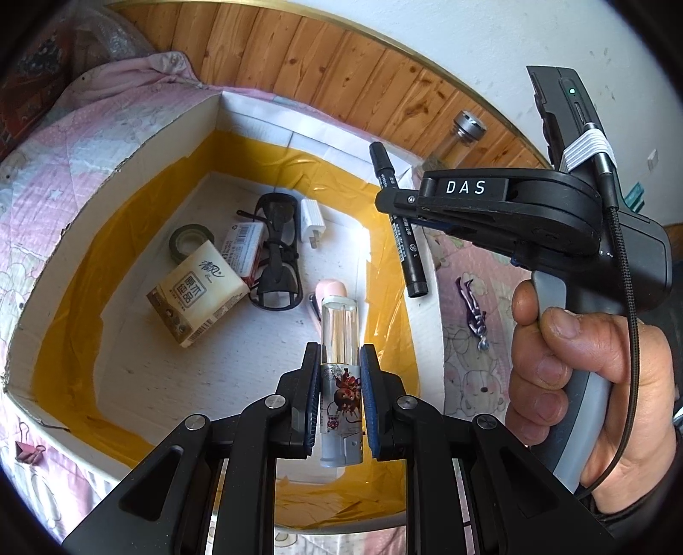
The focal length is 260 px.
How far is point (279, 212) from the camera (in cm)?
27.6
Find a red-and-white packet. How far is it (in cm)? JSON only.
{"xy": [244, 248], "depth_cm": 23.6}
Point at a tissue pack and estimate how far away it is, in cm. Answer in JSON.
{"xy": [197, 299], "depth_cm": 18.4}
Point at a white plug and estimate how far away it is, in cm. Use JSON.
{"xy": [312, 222], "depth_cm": 27.9}
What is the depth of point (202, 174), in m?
0.263
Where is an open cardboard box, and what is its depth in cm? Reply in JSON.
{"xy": [134, 179], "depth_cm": 13.1}
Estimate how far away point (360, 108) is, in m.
0.500
